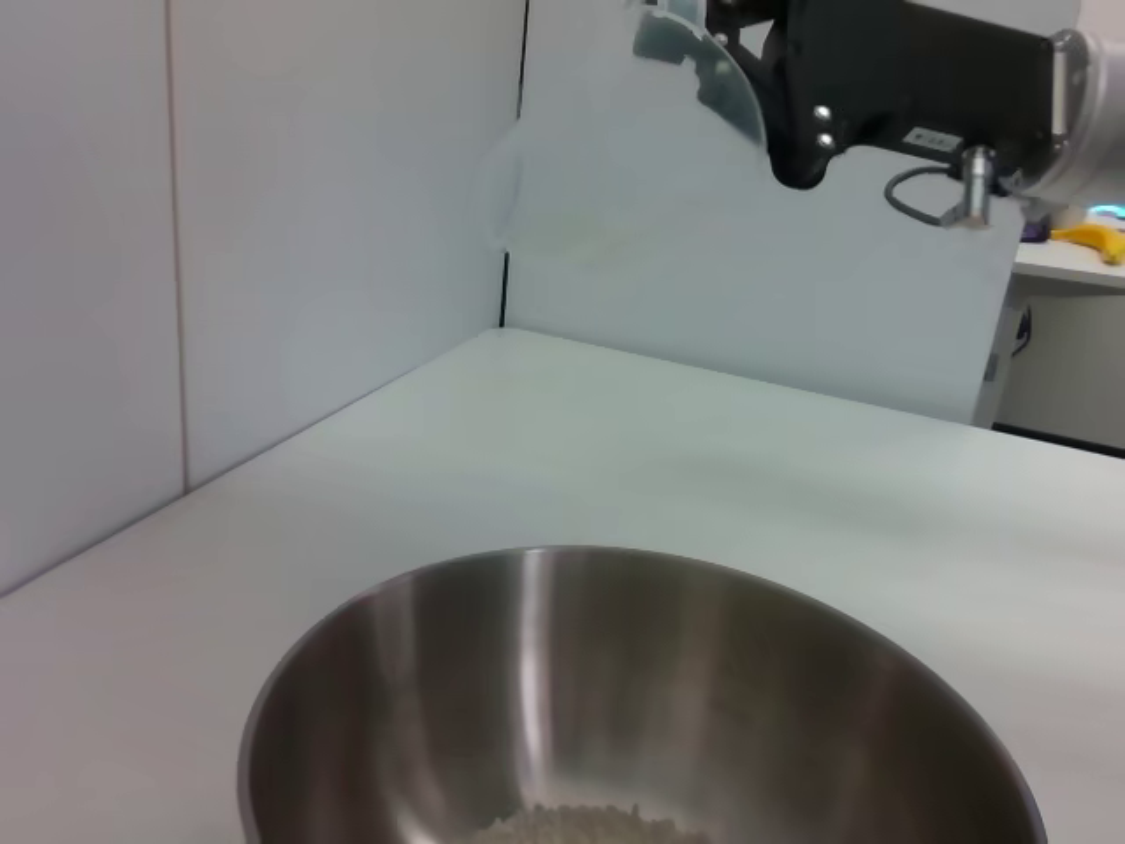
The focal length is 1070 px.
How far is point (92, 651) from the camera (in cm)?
46.6
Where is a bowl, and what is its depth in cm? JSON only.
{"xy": [489, 686], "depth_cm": 38.9}
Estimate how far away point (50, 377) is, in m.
0.494
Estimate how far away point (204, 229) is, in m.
0.566
